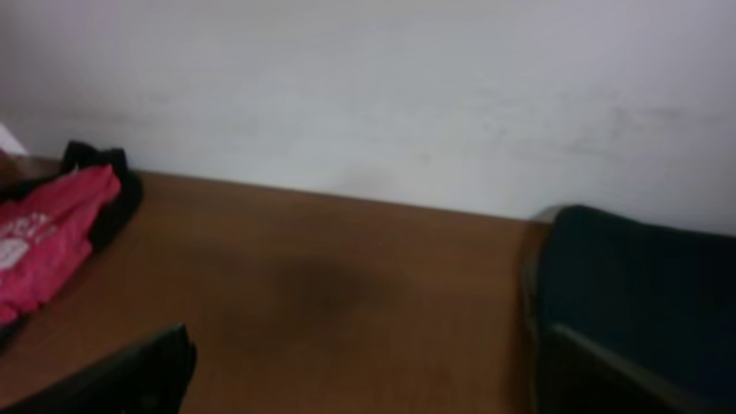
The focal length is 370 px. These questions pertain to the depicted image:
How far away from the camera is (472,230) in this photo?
1.864ft

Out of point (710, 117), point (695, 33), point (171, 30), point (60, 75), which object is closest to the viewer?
point (695, 33)

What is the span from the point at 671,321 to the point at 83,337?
2.316ft

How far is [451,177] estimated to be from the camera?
560 mm

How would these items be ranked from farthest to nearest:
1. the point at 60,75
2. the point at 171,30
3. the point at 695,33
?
the point at 60,75
the point at 171,30
the point at 695,33

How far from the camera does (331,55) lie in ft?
1.589

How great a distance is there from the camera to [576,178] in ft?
1.630

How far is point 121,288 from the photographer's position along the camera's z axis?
0.557 metres

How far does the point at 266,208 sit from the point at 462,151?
1.137 feet

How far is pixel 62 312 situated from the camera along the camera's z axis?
0.536m

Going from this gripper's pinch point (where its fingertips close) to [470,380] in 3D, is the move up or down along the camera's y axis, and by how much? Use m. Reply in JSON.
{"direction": "down", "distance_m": 0.157}

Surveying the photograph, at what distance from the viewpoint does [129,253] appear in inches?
24.09

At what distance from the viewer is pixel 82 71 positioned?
2.123ft

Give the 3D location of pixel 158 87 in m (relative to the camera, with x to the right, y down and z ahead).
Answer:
(-0.344, -0.197, 0.617)

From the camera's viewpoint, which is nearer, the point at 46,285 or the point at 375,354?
the point at 375,354

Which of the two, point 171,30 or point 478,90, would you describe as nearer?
point 478,90

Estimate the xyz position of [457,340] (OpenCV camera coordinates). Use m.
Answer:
(0.110, 0.161, 0.444)

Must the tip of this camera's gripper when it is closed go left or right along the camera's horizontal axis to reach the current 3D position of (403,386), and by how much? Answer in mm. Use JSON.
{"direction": "right", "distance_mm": 43}

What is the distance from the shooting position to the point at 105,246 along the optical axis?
0.629 meters

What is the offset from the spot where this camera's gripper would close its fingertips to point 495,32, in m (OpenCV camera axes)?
(0.143, -0.224, 0.311)

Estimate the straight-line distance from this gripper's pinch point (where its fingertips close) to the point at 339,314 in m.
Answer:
0.407

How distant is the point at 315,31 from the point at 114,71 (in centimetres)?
39.3

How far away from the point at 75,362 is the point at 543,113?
0.668 meters

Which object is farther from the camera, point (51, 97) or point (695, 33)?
point (51, 97)

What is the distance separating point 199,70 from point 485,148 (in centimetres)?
44.2

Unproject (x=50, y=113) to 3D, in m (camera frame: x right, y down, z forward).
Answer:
(-0.646, -0.190, 0.758)

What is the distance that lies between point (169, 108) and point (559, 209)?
0.653 m
